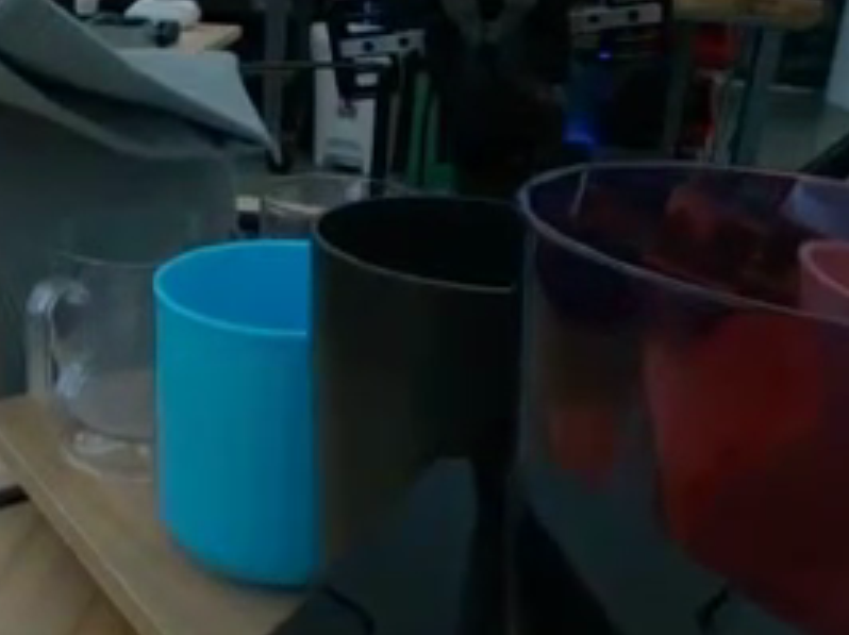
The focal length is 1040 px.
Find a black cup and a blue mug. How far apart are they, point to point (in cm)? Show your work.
Black cup: pixel (384, 343), depth ≈ 22.5 cm
Blue mug: pixel (234, 406), depth ≈ 29.5 cm
Difference in the image plane ≈ 4.9 cm
Depth difference = 29.5 - 22.5 = 7.0 cm
Straight-line distance = √(difference in the image plane² + depth difference²) = √(4.9² + 7.0²) = 8.5 cm
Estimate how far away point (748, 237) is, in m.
0.196
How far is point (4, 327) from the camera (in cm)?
42.3
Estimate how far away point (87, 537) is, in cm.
34.2
